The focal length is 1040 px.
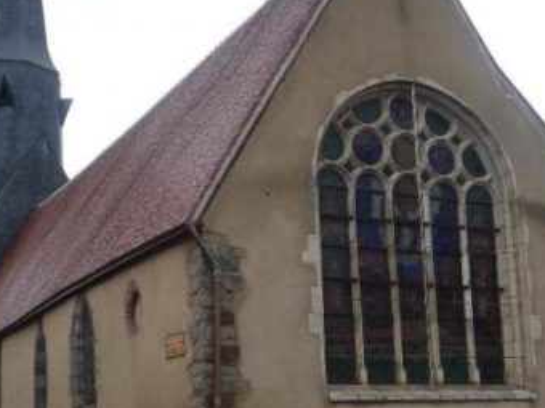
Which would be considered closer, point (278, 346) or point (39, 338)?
point (278, 346)

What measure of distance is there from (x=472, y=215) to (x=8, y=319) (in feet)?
36.7

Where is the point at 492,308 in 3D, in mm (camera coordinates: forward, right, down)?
(15580, 3324, 1569)

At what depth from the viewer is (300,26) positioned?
1549 centimetres

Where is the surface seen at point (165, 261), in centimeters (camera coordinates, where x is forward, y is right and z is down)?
(1468, -150, 81)

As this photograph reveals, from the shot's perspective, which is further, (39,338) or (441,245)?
(39,338)

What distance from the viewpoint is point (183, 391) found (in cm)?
1376

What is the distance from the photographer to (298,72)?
1506 cm

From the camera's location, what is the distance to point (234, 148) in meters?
14.2

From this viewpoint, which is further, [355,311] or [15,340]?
[15,340]

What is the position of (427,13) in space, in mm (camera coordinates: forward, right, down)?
(16219, 2399, -2953)

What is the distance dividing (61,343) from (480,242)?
7.76 metres

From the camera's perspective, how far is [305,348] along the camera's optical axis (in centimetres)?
1392

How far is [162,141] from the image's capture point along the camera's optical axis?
20251 millimetres

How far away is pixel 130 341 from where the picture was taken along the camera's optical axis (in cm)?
1572

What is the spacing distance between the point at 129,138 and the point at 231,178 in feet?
38.0

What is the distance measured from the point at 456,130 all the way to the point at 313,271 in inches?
144

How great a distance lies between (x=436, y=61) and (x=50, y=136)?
21.8m

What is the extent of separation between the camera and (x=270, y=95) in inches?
579

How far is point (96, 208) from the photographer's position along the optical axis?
2161cm

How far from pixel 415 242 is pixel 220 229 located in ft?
10.6
